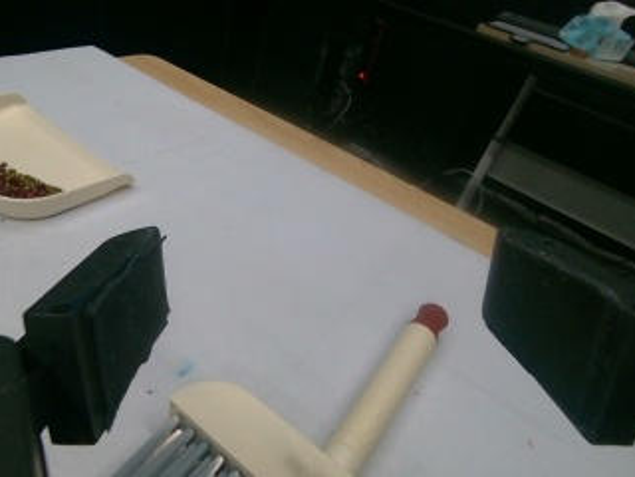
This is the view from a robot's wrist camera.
Locate a brush and estimate the distance from the camera (inches). If it isn't there, say none.
[381, 388], 10 inches
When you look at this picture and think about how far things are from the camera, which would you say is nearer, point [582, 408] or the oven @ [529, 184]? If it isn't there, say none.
none
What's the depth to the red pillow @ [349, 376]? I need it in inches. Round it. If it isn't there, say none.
none
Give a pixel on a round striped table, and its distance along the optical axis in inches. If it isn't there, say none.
none
